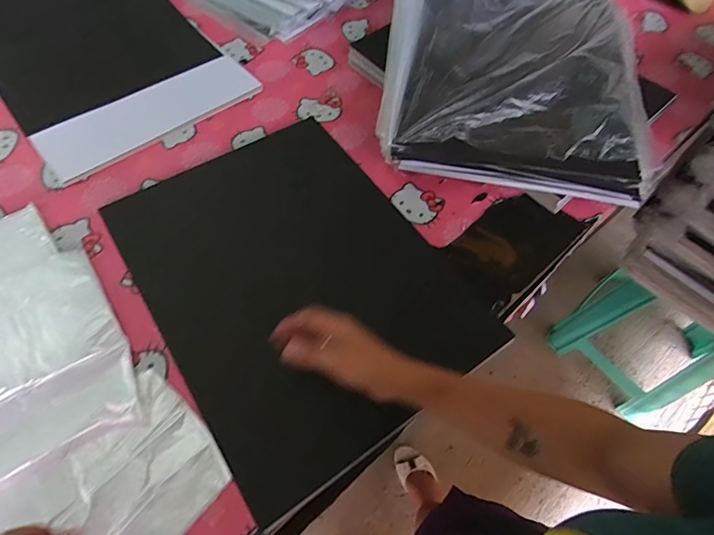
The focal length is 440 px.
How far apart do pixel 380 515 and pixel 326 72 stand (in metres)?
1.202

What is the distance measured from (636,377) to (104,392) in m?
1.706

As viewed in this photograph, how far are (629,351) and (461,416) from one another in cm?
147.4

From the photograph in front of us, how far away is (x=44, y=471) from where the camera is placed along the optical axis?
51.6cm

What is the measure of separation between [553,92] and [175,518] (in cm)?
82.6

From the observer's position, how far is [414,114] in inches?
28.80

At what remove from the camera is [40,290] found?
0.615 m

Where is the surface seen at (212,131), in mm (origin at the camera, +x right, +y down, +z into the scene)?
(-260, -247, 797)

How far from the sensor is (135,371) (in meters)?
0.569

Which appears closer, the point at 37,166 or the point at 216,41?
the point at 37,166

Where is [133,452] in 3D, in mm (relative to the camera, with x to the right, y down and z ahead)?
(-261, 216, 533)

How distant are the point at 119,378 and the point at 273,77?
62.4cm

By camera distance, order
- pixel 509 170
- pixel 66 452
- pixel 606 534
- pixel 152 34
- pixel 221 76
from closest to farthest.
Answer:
pixel 606 534, pixel 66 452, pixel 509 170, pixel 221 76, pixel 152 34

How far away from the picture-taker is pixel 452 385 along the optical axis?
45.1cm

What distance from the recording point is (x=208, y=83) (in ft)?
2.729

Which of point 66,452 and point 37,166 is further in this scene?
point 37,166

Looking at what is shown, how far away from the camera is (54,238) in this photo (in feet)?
2.203

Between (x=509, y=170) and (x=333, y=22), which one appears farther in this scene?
(x=333, y=22)

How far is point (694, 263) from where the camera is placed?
37.41 inches

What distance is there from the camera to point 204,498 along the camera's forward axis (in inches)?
20.00

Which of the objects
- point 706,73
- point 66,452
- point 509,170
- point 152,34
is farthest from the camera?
point 706,73

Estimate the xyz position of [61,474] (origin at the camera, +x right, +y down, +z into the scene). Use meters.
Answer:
(-0.333, 0.233, 0.517)

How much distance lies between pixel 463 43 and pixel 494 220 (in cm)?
35.4
